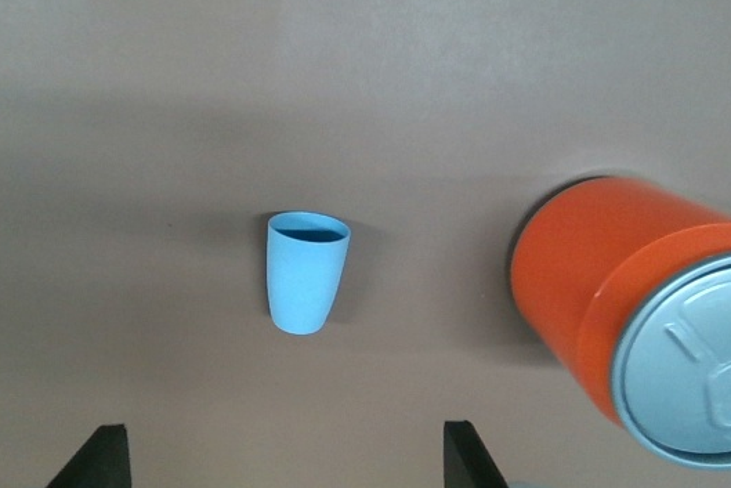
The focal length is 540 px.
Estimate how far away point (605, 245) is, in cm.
40.5
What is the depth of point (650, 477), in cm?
62.1
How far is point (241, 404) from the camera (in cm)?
60.6
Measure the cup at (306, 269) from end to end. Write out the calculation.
Actual size ~ 11.9 cm
Endpoints: (302, 334), (310, 213)
Size in the image = sqrt((310 - 302)**2 + (334 - 213)**2) = 121 px
